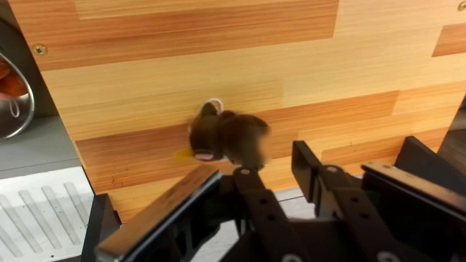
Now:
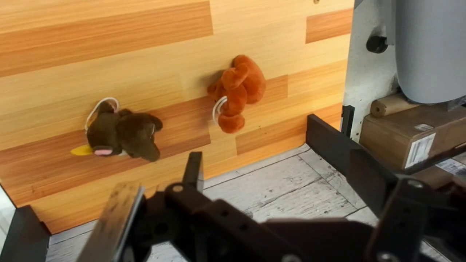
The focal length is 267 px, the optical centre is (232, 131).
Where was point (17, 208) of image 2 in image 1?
[95, 195]
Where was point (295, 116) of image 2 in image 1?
[392, 137]
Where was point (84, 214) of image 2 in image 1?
hidden
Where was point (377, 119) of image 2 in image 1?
hidden
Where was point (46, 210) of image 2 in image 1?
[121, 200]
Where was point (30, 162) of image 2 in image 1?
[117, 152]
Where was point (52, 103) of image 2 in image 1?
[149, 96]
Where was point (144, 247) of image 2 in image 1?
on the gripper
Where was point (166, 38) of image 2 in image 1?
[280, 37]
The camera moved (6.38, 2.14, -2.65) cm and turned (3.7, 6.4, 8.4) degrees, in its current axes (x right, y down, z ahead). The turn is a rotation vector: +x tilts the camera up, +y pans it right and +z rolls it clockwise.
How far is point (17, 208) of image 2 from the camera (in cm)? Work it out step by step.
In image 1: (95, 195)
Lens distortion: small
Without the rotation = (95, 195) rotated by (-3.7, -6.4, -8.4) degrees = (65, 242)
Parallax in x = 65 - 17 = 48 px
Pixels from centre = 65 - 232 = -167 px
Depth = (focal length × move right - pixels from centre × move ahead) / parallax = (267 × 6.38 - (-167) × (-2.65)) / 48 = (1703.46 - 442.55) / 48 = 1260.91 / 48 = 26.3 cm
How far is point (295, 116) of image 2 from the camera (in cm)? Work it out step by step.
In image 1: (392, 137)
Lens distortion: small
Without the rotation = (392, 137) rotated by (-3.7, -6.4, -8.4) degrees = (354, 133)
Parallax in x = 354 - 295 = 59 px
Pixels from centre = 354 - 232 = 122 px
Depth = (focal length × move right - pixels from centre × move ahead) / parallax = (267 × 6.38 - 122 × (-2.65)) / 59 = (1703.46 - (-323.3)) / 59 = 2026.76 / 59 = 34.4 cm
